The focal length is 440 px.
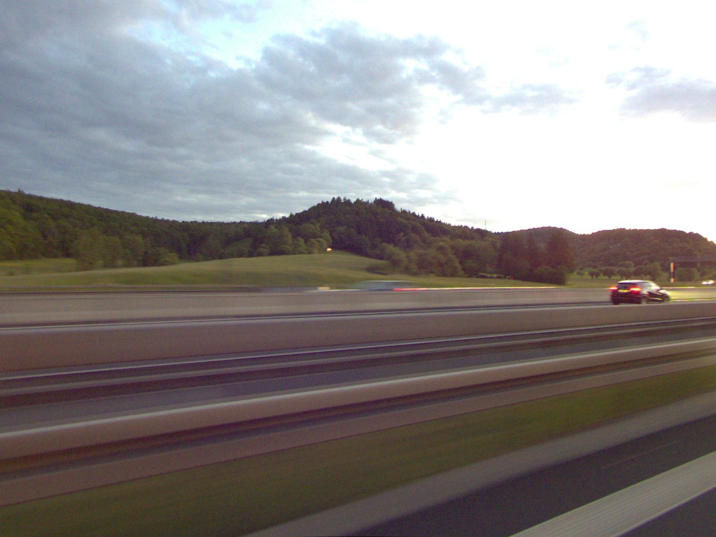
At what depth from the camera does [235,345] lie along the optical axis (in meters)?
2.60

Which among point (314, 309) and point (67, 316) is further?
point (314, 309)

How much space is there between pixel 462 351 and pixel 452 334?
403 cm

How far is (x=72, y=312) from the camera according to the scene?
15258 millimetres

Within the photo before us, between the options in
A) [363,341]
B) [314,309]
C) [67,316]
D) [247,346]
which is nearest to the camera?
[247,346]

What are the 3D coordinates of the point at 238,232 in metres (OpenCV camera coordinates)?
(-1.45, -0.42, 5.34)

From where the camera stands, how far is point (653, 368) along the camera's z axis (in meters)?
4.64

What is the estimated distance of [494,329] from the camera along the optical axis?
371cm

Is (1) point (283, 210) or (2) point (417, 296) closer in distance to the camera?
(1) point (283, 210)

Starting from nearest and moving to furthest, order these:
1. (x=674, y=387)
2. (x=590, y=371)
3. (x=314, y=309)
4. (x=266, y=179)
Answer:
(x=590, y=371), (x=266, y=179), (x=674, y=387), (x=314, y=309)

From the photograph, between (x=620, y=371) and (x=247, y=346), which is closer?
(x=247, y=346)

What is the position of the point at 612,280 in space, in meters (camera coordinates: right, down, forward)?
(14.93, 0.67, 25.89)

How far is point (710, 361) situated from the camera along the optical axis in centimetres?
532

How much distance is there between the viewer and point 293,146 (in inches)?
202

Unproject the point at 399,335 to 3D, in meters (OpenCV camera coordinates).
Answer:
(0.31, 0.47, 3.25)

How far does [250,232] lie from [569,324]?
11.8ft

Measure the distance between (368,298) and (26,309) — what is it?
13.5m

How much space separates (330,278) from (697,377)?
208 feet

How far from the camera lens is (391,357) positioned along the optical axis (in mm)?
6626

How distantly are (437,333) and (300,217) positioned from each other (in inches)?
96.9

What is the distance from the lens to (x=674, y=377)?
5.66m

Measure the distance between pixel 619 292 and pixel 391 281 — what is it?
167 feet

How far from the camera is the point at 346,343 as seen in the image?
9.93 feet
